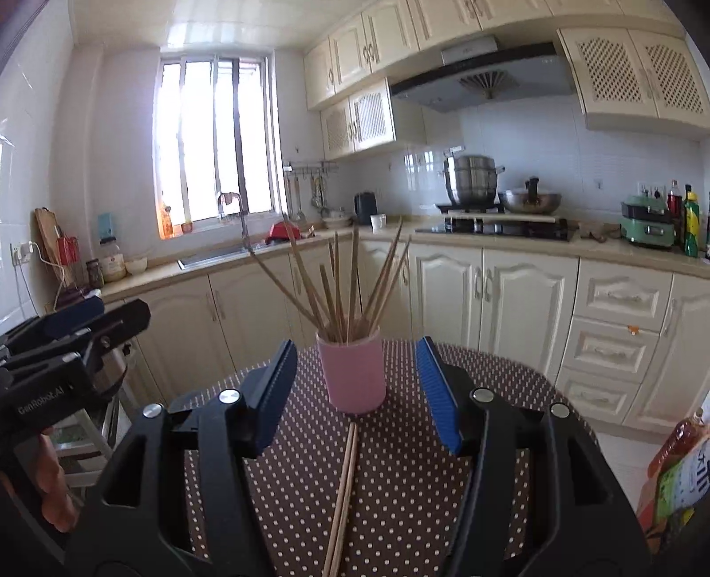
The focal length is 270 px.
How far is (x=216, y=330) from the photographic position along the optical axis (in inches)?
45.39

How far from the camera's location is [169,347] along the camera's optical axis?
1004 mm

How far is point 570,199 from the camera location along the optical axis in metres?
1.080

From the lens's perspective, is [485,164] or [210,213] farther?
[210,213]

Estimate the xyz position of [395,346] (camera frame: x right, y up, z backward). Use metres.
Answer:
(0.070, -0.135, -0.489)

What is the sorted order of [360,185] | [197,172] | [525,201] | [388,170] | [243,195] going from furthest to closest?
1. [360,185]
2. [388,170]
3. [243,195]
4. [197,172]
5. [525,201]

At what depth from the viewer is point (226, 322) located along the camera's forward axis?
1.187 m

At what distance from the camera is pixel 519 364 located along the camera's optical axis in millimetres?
363

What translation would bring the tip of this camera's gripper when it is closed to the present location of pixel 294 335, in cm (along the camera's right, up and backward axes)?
(-34.5, -30.0, -131.7)

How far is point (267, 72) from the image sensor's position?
1.687 meters

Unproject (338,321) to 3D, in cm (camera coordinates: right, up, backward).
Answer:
(-2.4, -6.1, -34.9)

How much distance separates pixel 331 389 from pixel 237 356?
109.9 centimetres

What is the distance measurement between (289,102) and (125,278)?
5.568 feet

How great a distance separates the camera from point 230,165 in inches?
66.61

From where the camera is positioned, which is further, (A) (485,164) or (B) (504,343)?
(A) (485,164)

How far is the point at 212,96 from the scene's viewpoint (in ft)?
4.825

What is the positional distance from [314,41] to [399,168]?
1297 mm

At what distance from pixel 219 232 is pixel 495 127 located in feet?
6.029

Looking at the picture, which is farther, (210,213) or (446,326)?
(210,213)

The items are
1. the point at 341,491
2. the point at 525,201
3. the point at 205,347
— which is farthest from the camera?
the point at 205,347

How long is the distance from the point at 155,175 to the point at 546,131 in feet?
7.549

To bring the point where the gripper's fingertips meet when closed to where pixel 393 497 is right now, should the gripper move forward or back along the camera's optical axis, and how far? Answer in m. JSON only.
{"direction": "forward", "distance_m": 0.067}

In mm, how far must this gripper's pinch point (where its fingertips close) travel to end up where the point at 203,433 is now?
84

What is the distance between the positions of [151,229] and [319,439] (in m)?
1.640

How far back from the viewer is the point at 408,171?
1.897 m

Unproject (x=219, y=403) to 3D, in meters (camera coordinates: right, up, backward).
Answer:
(-0.043, -0.041, -0.071)

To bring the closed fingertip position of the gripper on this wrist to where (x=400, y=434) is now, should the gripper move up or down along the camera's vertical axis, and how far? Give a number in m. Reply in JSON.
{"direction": "down", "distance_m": 0.155}
